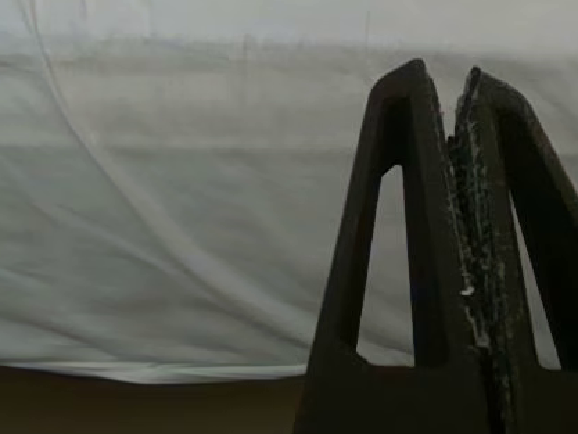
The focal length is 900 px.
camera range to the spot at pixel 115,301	21.7 inches
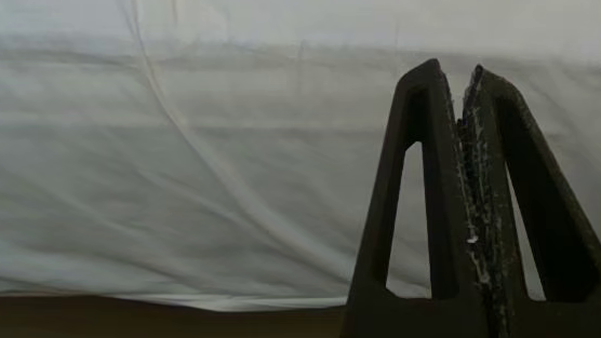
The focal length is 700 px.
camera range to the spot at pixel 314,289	22.4 inches
